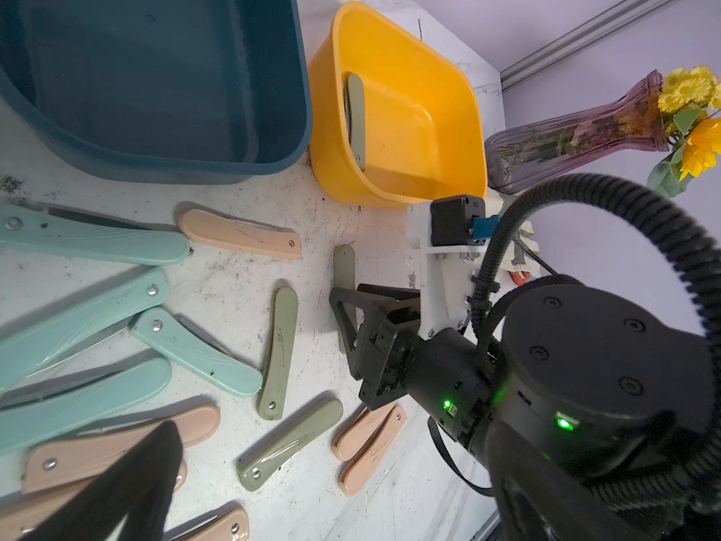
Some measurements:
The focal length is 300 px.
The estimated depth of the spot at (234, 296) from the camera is 9.1 in.
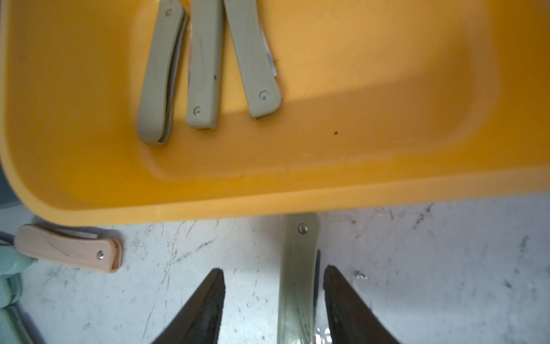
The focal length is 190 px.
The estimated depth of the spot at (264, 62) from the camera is 4.8 in.
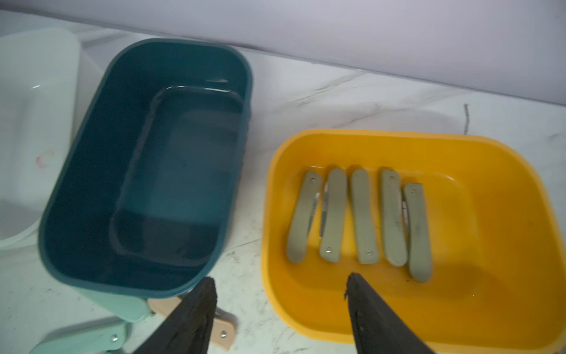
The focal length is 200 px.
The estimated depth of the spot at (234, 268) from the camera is 8.9 in.
